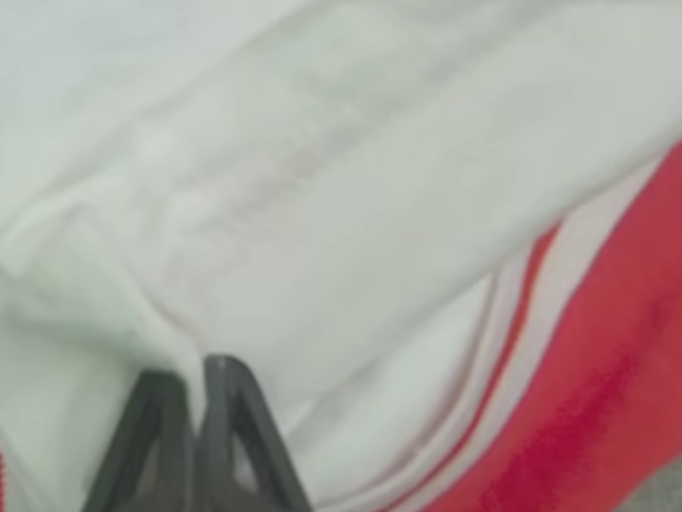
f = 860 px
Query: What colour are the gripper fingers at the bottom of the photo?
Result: The gripper fingers are dark grey.
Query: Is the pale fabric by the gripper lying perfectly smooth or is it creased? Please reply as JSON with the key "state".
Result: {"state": "creased"}
Query: Depth-wise, which is further back, the spot at [383, 293] or the spot at [128, 483]?
Result: Looks like the spot at [383, 293].
Query: The spot at pixel [446, 76] is how far from the camera?
Result: Approximately 12 cm.
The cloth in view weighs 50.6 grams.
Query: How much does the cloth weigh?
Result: 50.6 grams
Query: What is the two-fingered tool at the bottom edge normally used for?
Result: It is normally used for grasping and holding things.
Query: Work out how far the spot at [204, 155] is from the camera's viewpoint.
Result: 11 cm, roughly.
